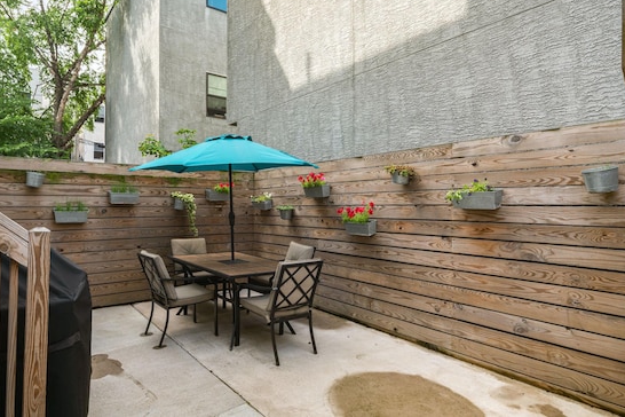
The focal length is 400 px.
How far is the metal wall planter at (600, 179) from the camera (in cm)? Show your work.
Endpoints: (581, 175), (618, 175)
Physical size: about 23.7 cm
Apparent size = 618 - 581 = 37 px
Depth = focal length * physical size / apparent size = 400 * 23.7 / 37 = 256.2 cm
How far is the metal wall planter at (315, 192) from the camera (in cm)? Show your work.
Endpoints: (304, 194), (330, 190)
Physical size: about 31.7 cm
Apparent size = sqrt((330 - 304)^2 + (194 - 190)^2) = 26 px
Depth = focal length * physical size / apparent size = 400 * 31.7 / 26 = 487.7 cm
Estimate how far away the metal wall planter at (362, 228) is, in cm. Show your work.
Endpoints: (345, 230), (376, 227)
Physical size: about 32.9 cm
Apparent size = sqrt((376 - 345)^2 + (230 - 227)^2) = 31 px
Depth = focal length * physical size / apparent size = 400 * 32.9 / 31 = 424.5 cm
